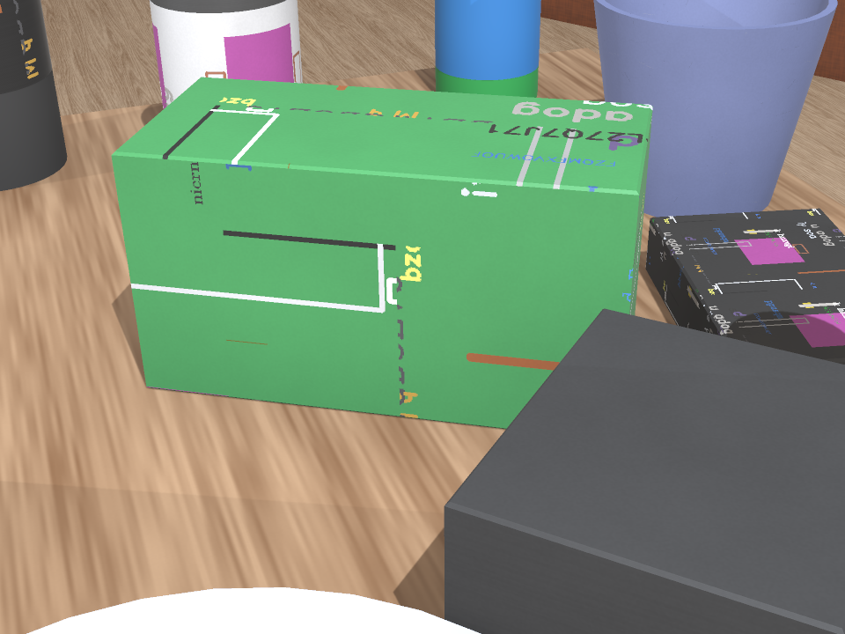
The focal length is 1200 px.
1. What's the depth to the cup at pixel (713, 92)?
[A] 0.420 m
[B] 0.267 m
A
2. Which lies at a shorter distance from the camera: the spot at (699, 623) or the box at pixel (754, 277)?
[A] the spot at (699, 623)
[B] the box at pixel (754, 277)
A
3. Looking at this photo, is the spot at (513, 47) or the spot at (260, 615) farther from where the picture was taken?
[A] the spot at (513, 47)
[B] the spot at (260, 615)
A
4. Identify whichever of the spot at (806, 106) and the spot at (180, 74) lies farther from the camera.
[A] the spot at (180, 74)
[B] the spot at (806, 106)
B
5. In the actual world, the box at pixel (754, 277) is how far from the cup at pixel (713, 92)?
[A] 0.121 m
[B] 0.056 m
[C] 0.082 m
C
